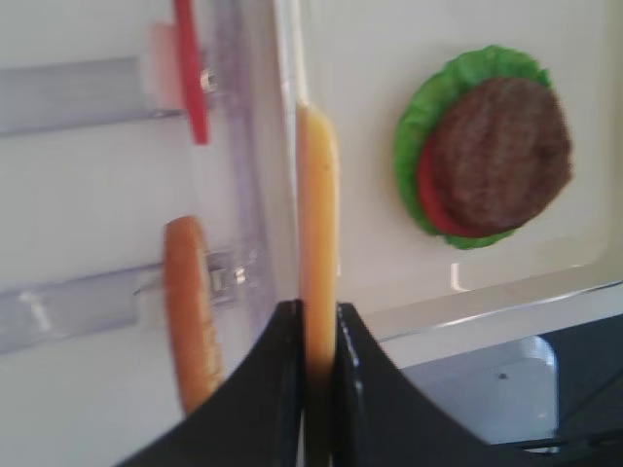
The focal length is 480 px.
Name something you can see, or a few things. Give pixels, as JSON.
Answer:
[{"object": "cheese", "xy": [317, 214]}]

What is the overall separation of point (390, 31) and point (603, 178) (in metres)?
0.192

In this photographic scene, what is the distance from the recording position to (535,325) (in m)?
0.361

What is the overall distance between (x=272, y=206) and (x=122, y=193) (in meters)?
0.087

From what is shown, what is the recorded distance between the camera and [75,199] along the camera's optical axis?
271 millimetres

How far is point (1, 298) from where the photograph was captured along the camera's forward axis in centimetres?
26.8

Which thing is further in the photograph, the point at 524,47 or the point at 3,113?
the point at 524,47

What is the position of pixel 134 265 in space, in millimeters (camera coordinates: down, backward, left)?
(31, -282, 105)

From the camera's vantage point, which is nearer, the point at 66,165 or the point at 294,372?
the point at 294,372

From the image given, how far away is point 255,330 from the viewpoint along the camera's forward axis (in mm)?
306

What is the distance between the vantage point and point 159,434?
0.297 m

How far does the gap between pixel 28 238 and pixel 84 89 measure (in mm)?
88

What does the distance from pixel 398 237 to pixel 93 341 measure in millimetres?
198

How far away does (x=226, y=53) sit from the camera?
10.98 inches

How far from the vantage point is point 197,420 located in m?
0.068

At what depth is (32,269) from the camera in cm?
27.0

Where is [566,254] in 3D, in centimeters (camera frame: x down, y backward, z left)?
(3.1, -35.4, -18.6)

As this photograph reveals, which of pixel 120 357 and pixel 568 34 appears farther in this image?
pixel 568 34
